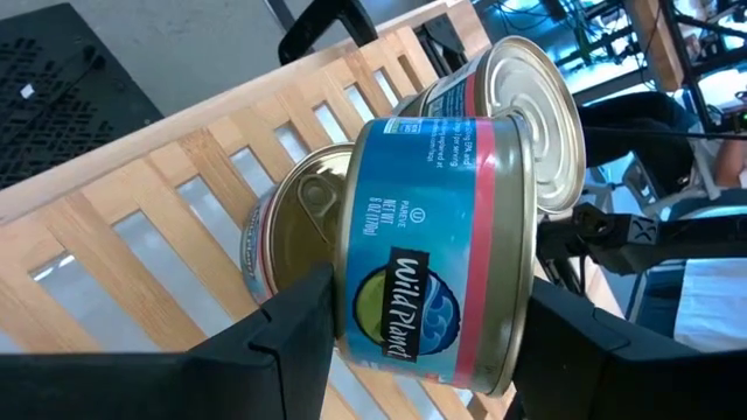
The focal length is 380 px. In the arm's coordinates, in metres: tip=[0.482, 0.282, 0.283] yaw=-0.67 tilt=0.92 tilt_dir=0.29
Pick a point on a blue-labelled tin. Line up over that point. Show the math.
Blue-labelled tin: pixel (432, 257)
Where the gripper would land: (411, 279)
Gap right in the picture ≈ -0.016 m (as if seen from straight overhead; perspective puts the point's pixel right of the landing spot)
Gap up in the picture ≈ 0.000 m
Picture right, in the arm's axes = (cos(yaw), sin(yaw)) = (cos(-0.67), sin(-0.67)) = (0.784, -0.621)
Picture up, in the arm's axes = (-sin(yaw), cos(yaw)) = (0.621, 0.784)
Move = gap right × picture right + gap up × picture up = -0.016 × (0.784, -0.621) + 0.000 × (0.621, 0.784) = (-0.013, 0.010) m
Target = tip + move = (0.482, 0.282) + (-0.013, 0.010) = (0.469, 0.292) m
Length of the move = √((-0.013)² + 0.010²) = 0.016 m
Already lined up (within 0.02 m)? 0.016 < 0.02, so yes
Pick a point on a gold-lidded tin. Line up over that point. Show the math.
Gold-lidded tin: pixel (292, 216)
Where the gripper would land: (411, 279)
Gap right in the picture ≈ -0.021 m
Gap up in the picture ≈ 0.027 m
Picture right, in the arm's axes = (cos(yaw), sin(yaw)) = (cos(-0.67), sin(-0.67)) = (0.784, -0.621)
Picture up, in the arm's axes = (-sin(yaw), cos(yaw)) = (0.621, 0.784)
Move = gap right × picture right + gap up × picture up = -0.021 × (0.784, -0.621) + 0.027 × (0.621, 0.784) = (0.000, 0.034) m
Target = tip + move = (0.482, 0.282) + (0.000, 0.034) = (0.482, 0.316) m
Length of the move = √(0.000² + 0.034²) = 0.034 m
Already lined up (within 0.02 m)? 0.034 ≥ 0.02, so no
